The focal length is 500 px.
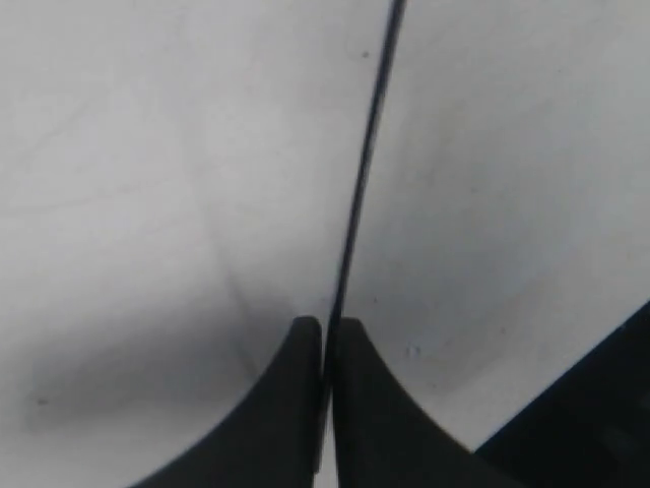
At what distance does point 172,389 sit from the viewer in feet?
0.401

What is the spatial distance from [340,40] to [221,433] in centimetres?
10.0

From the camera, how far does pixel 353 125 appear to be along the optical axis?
0.136m

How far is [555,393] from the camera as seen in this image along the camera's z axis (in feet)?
0.610

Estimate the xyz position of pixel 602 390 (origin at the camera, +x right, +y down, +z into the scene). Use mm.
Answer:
(109, 66, 197)

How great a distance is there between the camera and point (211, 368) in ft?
0.413

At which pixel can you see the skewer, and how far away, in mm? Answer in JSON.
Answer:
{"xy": [361, 173], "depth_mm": 138}

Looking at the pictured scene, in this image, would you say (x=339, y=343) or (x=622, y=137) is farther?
(x=622, y=137)

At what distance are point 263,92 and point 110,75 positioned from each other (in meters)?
0.035

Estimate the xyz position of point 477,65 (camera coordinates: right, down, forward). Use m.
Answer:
(0.046, -0.047, 0.151)

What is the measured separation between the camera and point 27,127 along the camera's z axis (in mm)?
102

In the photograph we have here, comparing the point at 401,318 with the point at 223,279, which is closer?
the point at 223,279

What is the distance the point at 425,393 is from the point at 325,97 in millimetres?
97

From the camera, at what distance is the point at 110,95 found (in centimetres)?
10.8

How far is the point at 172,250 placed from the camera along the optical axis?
0.118m

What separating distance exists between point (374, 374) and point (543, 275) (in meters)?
0.110

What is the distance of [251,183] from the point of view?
0.409 feet

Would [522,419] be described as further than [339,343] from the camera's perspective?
Yes
